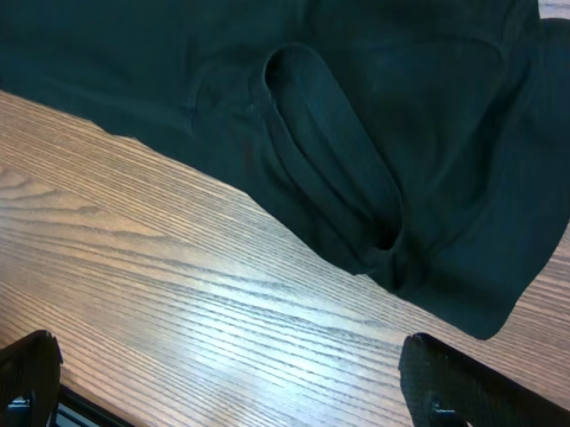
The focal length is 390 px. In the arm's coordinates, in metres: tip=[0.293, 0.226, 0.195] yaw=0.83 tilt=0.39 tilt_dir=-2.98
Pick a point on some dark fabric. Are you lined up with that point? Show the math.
Dark fabric: pixel (397, 116)
Where the gripper would land: (314, 209)
Error right in the image ≈ 0.051 m
Error up in the image ≈ 0.067 m
Image right, in the arm's axes = (cos(yaw), sin(yaw)) = (cos(0.83), sin(0.83)) = (0.675, 0.738)
Image up, in the arm's axes = (-sin(yaw), cos(yaw)) = (-0.738, 0.675)
Move = error right × image right + error up × image up = 0.051 × (0.675, 0.738) + 0.067 × (-0.738, 0.675) = (-0.015, 0.083) m
New position = tip + move = (0.293, 0.226) + (-0.015, 0.083) = (0.278, 0.309) m
Length of the move = √((-0.015)² + 0.083²) = 0.084 m
Lined up (within 0.02 m)? 0.084 ≥ 0.02, so no
